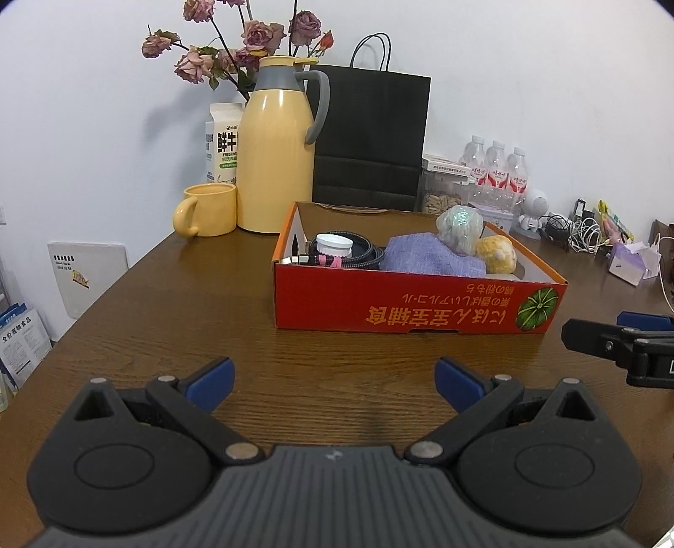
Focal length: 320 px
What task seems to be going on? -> Possibly sorting items in a box
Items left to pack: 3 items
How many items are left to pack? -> 3 items
Please determine how far apart the milk carton near column 223, row 138 and the black paper bag near column 371, row 134 are. (Unit: metres) Digits only. -> 0.295
Give the range difference of the spot at pixel column 112, row 154 relative to the spot at pixel column 415, row 361. (Unit: metres) Digits only. -> 0.413
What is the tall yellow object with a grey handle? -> It is a thermos jug.
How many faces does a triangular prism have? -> Five faces
distance camera the spot at pixel column 412, row 87
(Unit: metres) Digits only. -> 0.538
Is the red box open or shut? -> The red box is open at the top.
Measured from the camera, is the spot at pixel column 269, row 383 farther than the milk carton near column 223, row 138? -> no
